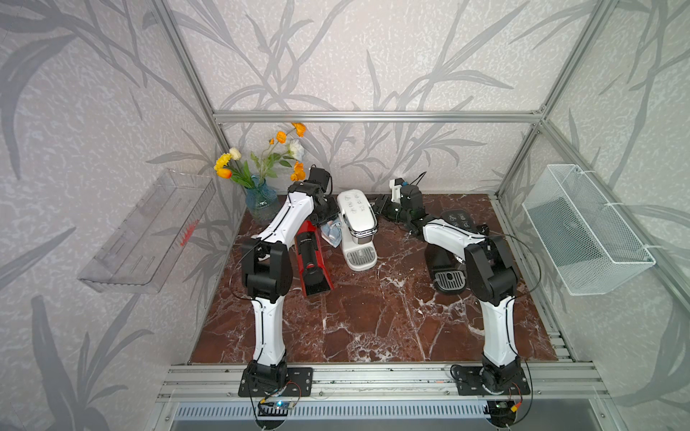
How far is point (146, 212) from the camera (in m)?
0.69
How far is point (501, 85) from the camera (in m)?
0.90
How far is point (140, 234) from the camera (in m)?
0.69
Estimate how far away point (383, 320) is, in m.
0.87
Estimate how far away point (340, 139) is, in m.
1.06
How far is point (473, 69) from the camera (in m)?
0.86
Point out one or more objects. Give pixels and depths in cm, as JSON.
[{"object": "blue glass vase", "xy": [257, 198], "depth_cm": 105.1}]
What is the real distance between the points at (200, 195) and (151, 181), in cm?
13.0
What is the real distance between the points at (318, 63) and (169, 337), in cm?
95.1
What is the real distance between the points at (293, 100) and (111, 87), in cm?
48.1
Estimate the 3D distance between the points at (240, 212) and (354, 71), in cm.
78.7
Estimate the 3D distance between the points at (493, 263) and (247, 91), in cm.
93.7
